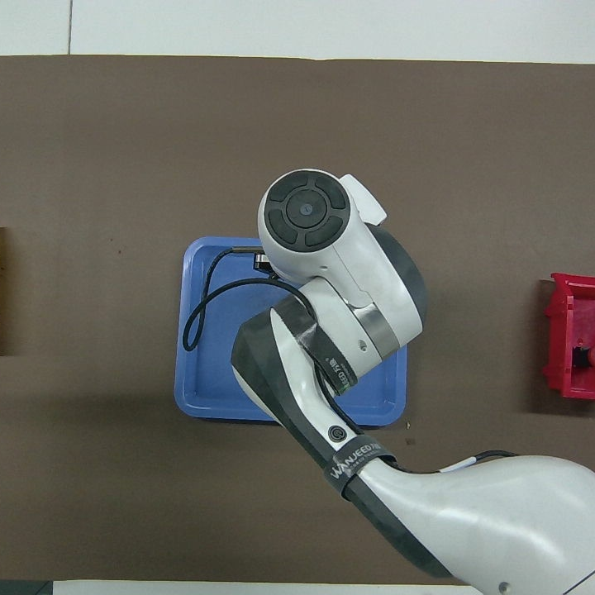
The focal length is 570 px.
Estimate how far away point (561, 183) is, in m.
0.879
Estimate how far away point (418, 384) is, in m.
0.844
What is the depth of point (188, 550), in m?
0.812
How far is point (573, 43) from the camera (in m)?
0.906
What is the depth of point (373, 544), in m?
0.814
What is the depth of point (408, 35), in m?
0.908
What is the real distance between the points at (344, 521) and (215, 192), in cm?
52.7
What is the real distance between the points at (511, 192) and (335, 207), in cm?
53.8
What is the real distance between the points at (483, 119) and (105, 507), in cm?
81.9
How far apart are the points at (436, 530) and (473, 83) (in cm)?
73.7
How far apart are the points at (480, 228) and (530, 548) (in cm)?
60.3
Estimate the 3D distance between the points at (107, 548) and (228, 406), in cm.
26.8
